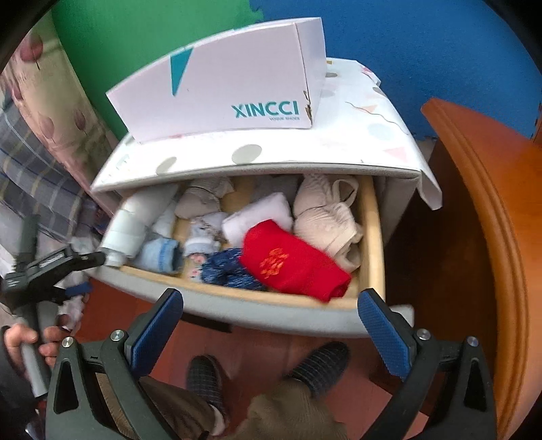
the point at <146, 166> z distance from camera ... 0.240m
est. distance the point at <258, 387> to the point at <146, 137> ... 0.637m
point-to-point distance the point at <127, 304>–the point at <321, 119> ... 0.904m
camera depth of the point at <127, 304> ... 0.665m
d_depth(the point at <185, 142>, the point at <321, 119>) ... 0.036m
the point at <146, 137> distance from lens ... 0.272m
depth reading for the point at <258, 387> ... 0.449m
